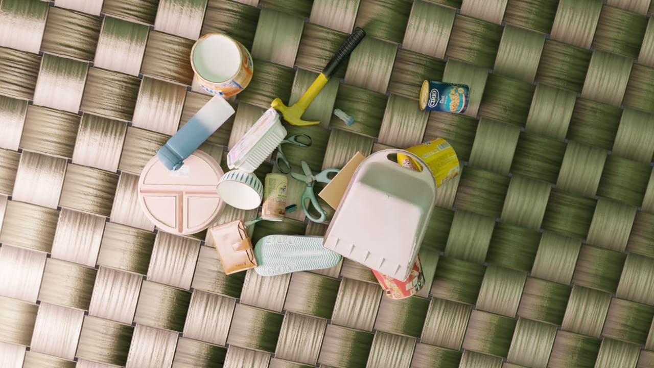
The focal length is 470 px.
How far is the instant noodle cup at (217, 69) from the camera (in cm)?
114.6
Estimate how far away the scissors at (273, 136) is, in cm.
121.7
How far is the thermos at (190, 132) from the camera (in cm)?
116.2
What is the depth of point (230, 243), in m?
1.185
